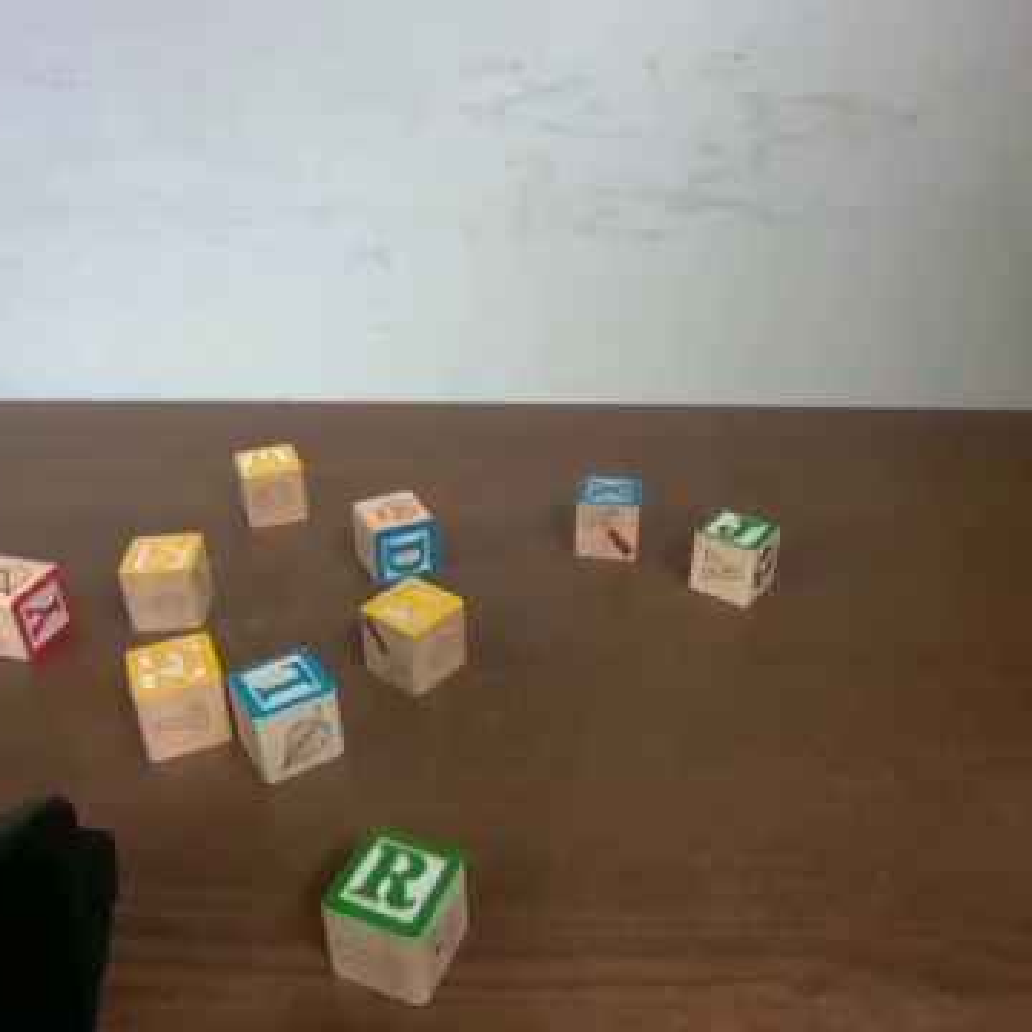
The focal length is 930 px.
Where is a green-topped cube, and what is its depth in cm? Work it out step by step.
Pixel: (738, 540)
Opposite edges: (730, 601), (739, 513)
Size in pixels = √((739 - 730)² + (601 - 513)²) = 88 px
True size ≈ 4.1 cm
Distance from the camera = focal length × true size / size in pixels = 930 × 4.1 / 88 = 43.3 cm
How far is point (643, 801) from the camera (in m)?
0.324
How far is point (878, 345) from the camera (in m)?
0.610
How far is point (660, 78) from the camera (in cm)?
52.8
